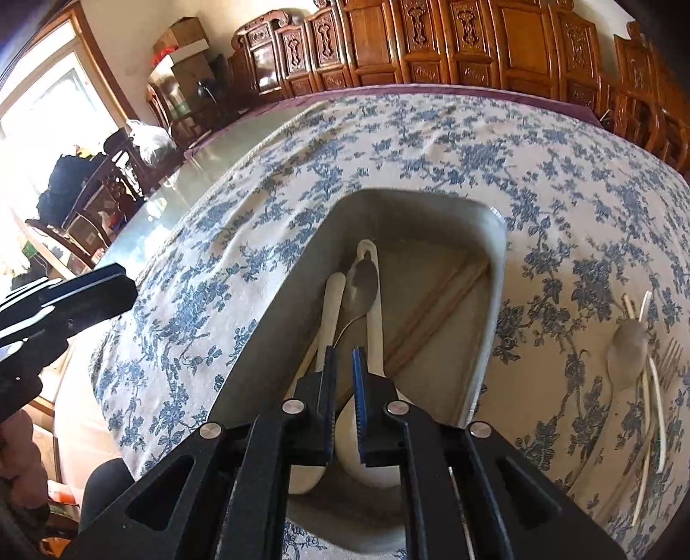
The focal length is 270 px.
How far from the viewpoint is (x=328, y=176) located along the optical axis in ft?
1.05

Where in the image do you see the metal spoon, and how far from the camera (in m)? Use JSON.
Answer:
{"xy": [362, 284], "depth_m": 0.196}

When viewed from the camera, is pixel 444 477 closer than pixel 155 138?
Yes

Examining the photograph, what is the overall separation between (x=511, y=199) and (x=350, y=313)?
0.20m

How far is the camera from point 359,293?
7.62 inches

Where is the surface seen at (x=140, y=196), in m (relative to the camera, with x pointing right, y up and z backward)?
(-1.083, 0.507, -1.048)

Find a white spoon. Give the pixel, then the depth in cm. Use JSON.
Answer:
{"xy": [374, 327], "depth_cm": 17.7}

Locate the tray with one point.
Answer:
(496, 275)

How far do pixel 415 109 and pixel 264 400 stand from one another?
516mm

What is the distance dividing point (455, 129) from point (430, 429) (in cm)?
41.7

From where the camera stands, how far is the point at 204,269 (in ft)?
0.94

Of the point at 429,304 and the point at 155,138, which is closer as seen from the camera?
the point at 429,304

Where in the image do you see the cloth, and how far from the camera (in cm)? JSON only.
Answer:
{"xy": [388, 142], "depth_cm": 33.8}

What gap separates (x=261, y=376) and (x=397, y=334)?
9.5cm

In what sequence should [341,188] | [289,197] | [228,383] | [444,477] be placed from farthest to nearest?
[289,197] → [341,188] → [228,383] → [444,477]

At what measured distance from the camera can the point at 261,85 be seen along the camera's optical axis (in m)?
1.26

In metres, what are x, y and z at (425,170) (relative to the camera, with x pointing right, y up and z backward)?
(0.095, 0.140, -0.275)

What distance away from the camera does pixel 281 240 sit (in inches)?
10.64

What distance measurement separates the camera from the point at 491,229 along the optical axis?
0.509 feet

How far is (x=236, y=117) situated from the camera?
136.1 cm

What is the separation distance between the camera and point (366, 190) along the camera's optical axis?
190 millimetres
